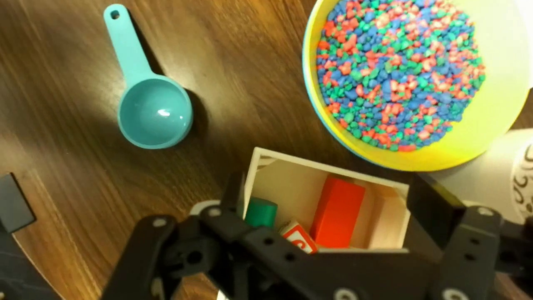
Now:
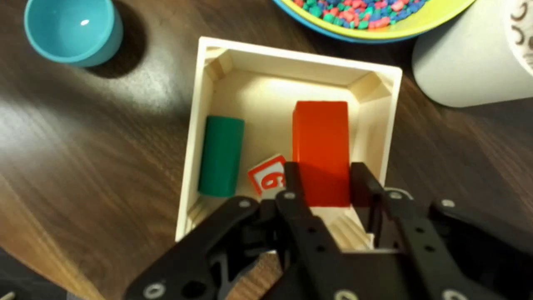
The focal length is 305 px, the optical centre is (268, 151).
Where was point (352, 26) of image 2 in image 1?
[385, 147]
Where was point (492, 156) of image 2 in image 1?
hidden
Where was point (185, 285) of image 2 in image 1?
on the gripper
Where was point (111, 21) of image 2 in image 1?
[190, 115]
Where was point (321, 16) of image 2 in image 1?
[360, 137]
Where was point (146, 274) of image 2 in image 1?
on the gripper
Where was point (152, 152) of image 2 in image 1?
hidden
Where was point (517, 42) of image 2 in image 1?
[517, 201]
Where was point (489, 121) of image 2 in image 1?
hidden
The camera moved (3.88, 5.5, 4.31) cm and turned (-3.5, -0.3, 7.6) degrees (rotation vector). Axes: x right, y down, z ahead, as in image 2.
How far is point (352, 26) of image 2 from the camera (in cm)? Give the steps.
In image 1: (385, 147)
Lens distortion: small
Corrected for the turn = (385, 147) rotated by (3.5, 0.3, -7.6) degrees = (385, 113)
Disparity in y = 113 - 26 = 87 px
Pixels from centre = 113 - 151 = -38 px
Depth = (focal length · move down - pixels from centre · move ahead) / disparity = (305 · 5.5 - (-38) · 4.31) / 87 = (1677.5 - (-163.78)) / 87 = 1841.28 / 87 = 21.2 cm
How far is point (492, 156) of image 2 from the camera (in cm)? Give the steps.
In image 1: hidden, so can't triangulate
Depth ≈ 27.5 cm
